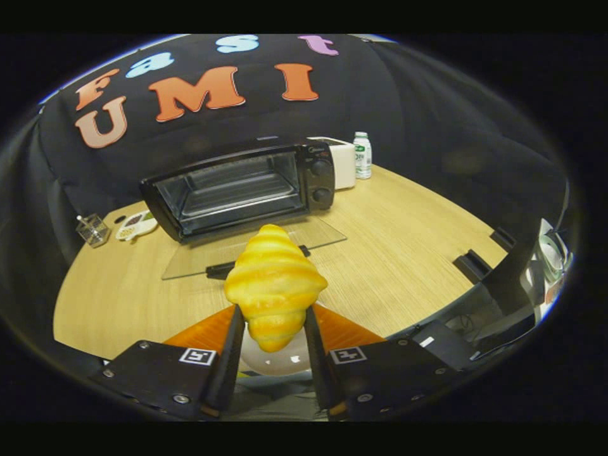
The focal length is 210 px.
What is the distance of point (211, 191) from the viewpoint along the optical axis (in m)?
0.48

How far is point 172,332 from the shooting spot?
206 millimetres

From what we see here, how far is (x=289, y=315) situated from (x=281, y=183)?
40.5cm

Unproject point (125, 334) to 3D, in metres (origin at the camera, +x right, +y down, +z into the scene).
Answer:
(-0.264, 0.186, 0.181)

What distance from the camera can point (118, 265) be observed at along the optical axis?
335 millimetres

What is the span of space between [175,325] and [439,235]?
52.1 centimetres

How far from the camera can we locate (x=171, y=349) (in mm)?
59

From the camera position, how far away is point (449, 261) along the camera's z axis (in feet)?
1.00

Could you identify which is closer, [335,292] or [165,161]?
[335,292]

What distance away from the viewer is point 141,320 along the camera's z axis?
213 millimetres

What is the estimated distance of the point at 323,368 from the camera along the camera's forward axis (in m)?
0.06

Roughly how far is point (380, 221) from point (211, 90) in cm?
88.5

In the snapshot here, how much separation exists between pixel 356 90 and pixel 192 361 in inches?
45.68

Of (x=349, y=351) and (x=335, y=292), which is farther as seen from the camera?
(x=335, y=292)

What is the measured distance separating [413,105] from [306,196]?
3.504ft

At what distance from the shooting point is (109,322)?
7.57 inches

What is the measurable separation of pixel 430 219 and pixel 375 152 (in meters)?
0.74

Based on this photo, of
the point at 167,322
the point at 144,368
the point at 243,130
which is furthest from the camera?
the point at 243,130

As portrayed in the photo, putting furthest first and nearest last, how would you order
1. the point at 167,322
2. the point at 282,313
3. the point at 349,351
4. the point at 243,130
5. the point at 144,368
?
1. the point at 243,130
2. the point at 167,322
3. the point at 282,313
4. the point at 349,351
5. the point at 144,368

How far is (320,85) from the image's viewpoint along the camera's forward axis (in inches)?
29.09

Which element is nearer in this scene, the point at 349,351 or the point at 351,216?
the point at 349,351

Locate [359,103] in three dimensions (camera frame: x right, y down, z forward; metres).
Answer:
(0.306, -0.713, 0.833)

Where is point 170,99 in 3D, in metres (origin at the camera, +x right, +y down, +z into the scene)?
(-0.548, -0.670, 0.591)
